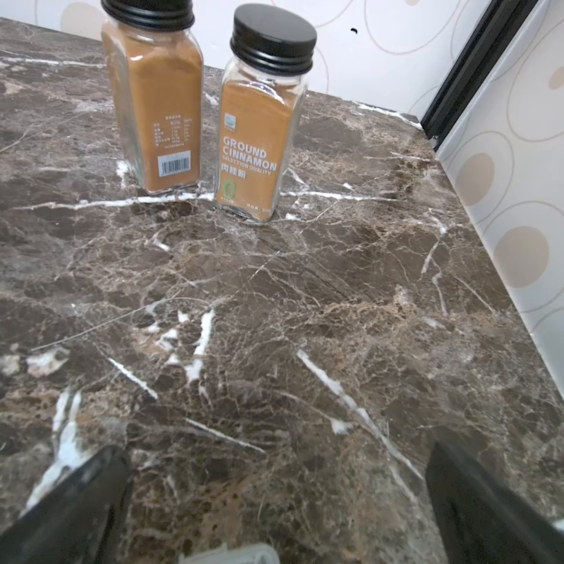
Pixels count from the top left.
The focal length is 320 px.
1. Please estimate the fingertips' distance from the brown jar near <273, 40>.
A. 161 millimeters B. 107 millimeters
A
